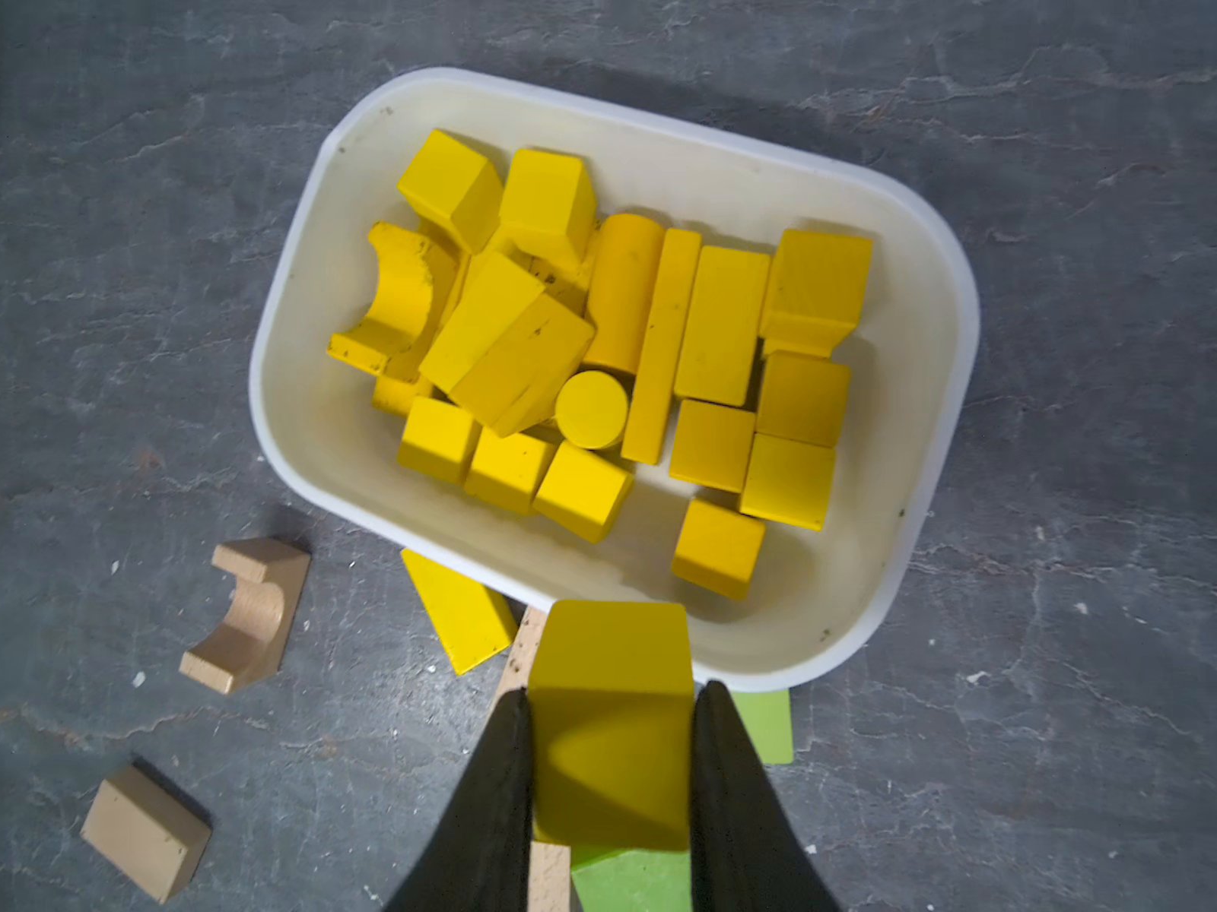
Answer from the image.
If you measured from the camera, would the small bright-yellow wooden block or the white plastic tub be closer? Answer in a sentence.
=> Of the small bright-yellow wooden block and the white plastic tub, the lower depth value goes to the small bright-yellow wooden block.
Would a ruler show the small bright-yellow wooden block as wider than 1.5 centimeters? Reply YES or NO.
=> YES
